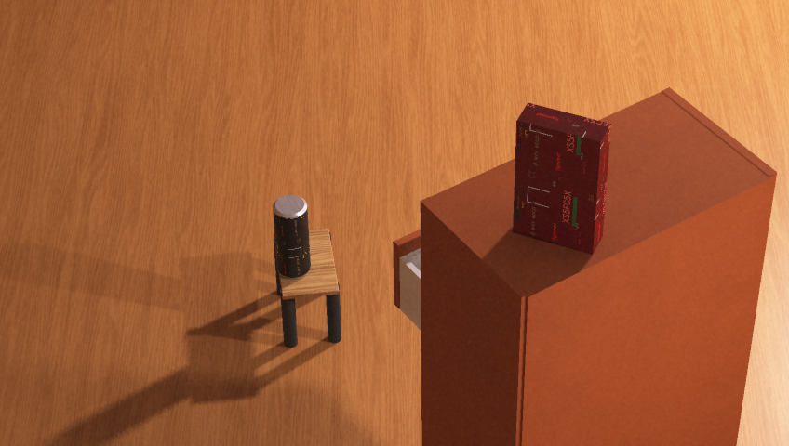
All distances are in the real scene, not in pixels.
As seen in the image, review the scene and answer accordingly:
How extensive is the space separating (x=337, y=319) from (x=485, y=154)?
528 millimetres

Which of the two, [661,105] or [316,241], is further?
[316,241]

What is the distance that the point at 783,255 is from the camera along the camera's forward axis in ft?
10.988

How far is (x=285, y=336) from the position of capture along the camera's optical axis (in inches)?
125.71

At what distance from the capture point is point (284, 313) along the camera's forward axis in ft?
10.359

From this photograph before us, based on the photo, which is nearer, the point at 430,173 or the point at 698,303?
the point at 698,303

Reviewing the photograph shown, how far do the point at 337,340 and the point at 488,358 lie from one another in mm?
776

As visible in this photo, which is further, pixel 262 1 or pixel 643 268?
pixel 262 1

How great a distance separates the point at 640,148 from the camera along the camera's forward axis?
2522 mm

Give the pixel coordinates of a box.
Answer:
(560, 177)

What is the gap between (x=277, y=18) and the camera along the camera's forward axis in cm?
386.7

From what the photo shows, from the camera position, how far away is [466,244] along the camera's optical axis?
239.2 cm

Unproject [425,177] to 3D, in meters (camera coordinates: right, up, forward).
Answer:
(0.054, 0.080, 3.512)

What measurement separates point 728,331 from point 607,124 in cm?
46.5

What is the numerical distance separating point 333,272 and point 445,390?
0.591m

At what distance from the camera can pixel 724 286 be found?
2.556 m

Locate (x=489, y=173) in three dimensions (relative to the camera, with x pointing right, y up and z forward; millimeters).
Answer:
(118, 61, 2490)

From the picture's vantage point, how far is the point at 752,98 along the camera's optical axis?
144.17 inches
